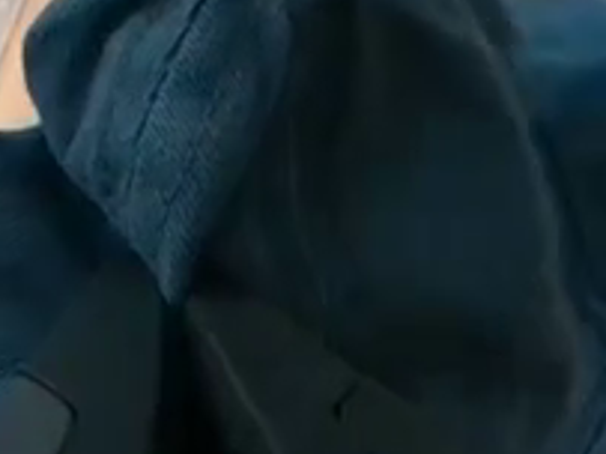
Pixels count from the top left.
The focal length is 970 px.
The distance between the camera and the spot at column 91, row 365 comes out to 8 cm.
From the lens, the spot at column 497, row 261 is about 13 cm away.
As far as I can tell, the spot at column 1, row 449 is 6 cm from the camera.
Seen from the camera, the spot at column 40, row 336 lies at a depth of 11 cm.
